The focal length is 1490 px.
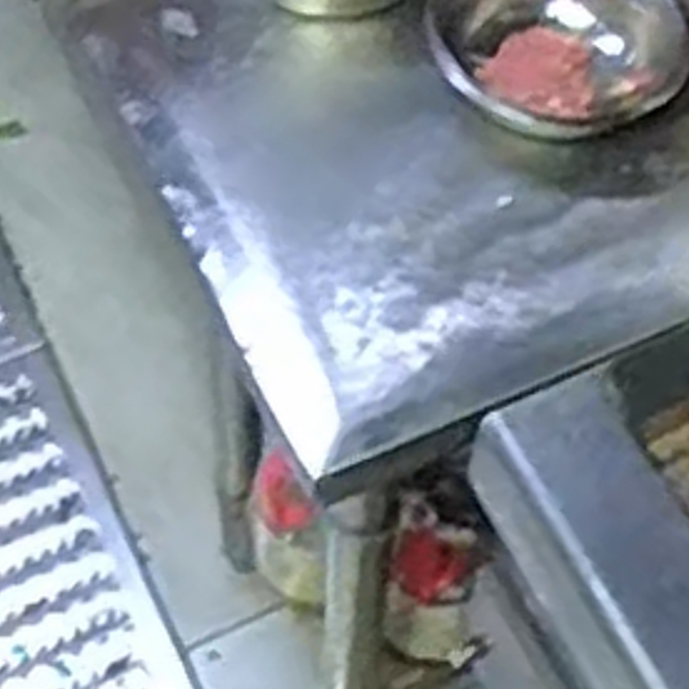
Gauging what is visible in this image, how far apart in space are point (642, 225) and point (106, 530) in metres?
0.845

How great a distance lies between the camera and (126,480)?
163.3 centimetres

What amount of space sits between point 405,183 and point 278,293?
0.109 meters

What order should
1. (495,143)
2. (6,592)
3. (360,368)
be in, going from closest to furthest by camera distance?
(360,368)
(495,143)
(6,592)

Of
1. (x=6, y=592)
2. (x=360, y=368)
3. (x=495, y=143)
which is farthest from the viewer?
(x=6, y=592)

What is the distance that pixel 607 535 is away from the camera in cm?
77.2

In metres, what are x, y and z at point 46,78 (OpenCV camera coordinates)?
(-0.358, -0.319, 1.779)

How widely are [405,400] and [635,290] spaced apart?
0.510 feet

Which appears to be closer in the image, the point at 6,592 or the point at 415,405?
the point at 415,405

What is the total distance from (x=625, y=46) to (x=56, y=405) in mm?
937

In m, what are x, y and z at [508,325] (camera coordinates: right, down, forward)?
(0.092, -0.011, 0.834)

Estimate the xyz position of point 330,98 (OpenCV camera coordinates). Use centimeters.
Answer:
(-0.9, -15.5, 92.8)

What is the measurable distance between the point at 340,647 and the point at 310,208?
417mm

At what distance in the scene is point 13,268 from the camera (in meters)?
1.739

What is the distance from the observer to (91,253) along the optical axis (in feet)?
5.673

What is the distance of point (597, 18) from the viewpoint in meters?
0.920

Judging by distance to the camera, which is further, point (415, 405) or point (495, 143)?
point (495, 143)

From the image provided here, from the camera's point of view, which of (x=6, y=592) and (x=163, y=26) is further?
(x=6, y=592)

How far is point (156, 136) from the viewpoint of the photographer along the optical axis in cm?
89.9

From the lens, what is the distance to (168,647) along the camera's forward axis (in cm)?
152.8

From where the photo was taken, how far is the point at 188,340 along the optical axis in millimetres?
1667

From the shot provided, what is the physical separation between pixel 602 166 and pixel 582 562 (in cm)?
25.5

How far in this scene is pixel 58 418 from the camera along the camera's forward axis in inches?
65.39
